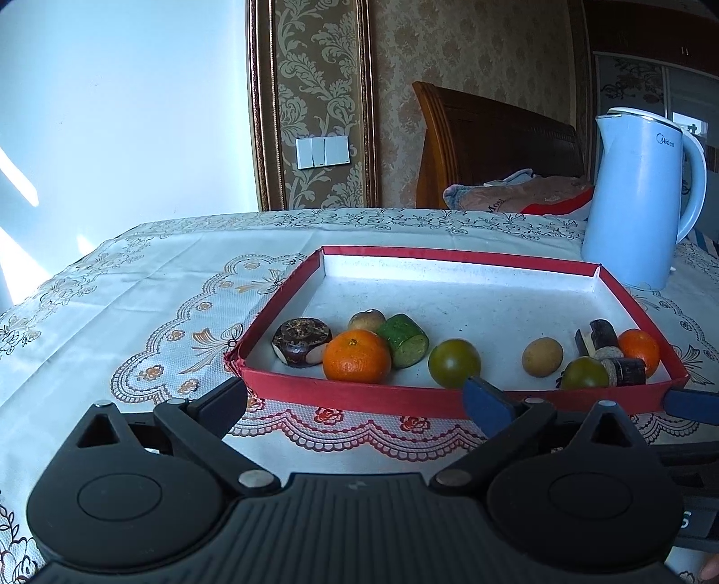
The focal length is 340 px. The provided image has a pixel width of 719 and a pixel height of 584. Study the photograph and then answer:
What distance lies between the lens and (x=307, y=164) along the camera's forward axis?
2.990 feet

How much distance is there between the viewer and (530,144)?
1504mm

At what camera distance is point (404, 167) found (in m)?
1.191

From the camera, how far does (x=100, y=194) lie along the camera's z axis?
0.667 m

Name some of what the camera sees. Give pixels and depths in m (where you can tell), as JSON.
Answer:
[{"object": "red tray", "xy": [287, 296], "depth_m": 0.285}, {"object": "green-brown round fruit", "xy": [454, 363], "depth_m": 0.199}, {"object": "small brown fruit", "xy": [366, 320]}, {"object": "tangerine", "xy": [357, 356], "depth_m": 0.202}]

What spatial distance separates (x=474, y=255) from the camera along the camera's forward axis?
0.327 metres

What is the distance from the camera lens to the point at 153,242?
1.749 feet

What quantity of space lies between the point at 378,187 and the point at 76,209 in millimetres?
946

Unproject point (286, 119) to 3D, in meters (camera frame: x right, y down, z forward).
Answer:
(-0.189, -0.495, 0.824)

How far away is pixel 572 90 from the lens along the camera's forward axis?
6.124 ft

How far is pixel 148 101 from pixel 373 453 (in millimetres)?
930

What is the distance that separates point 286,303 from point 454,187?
101.8 centimetres

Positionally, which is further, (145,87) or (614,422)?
(145,87)

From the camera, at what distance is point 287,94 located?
79.2cm

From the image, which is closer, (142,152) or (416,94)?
(142,152)

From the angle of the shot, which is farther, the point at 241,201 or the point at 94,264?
the point at 241,201

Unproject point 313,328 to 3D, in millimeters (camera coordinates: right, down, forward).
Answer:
(-30, 21, 241)

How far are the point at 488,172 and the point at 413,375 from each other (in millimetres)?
1336
